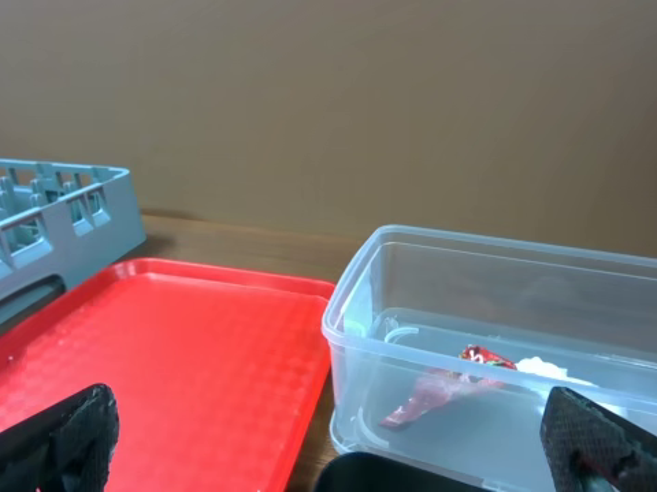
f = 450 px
If I'm looking through this camera, how far away is the spot at (x=177, y=110)? In millimetres, please. Format: JSON -> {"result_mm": 639}
If I'm looking through this camera, how far away is the spot at (x=10, y=346)? In millimetres, please. Format: JSON -> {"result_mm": 395}
If I'm looking through this camera, how far away is the spot at (x=22, y=323)? In millimetres, please. Format: JSON -> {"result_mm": 413}
If I'm looking through this camera, how far away is the spot at (x=561, y=107)? In millimetres, please. Format: JSON -> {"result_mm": 501}
If I'm looking through this camera, how far away is the spot at (x=130, y=416)? In millimetres, please. Format: JSON -> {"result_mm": 331}
If I'm looking through this camera, how far away is the spot at (x=227, y=431)? In millimetres, please. Format: JSON -> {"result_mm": 319}
What's the distance from my viewpoint to the spot at (x=226, y=338)? In millimetres, please. Format: JSON -> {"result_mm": 418}
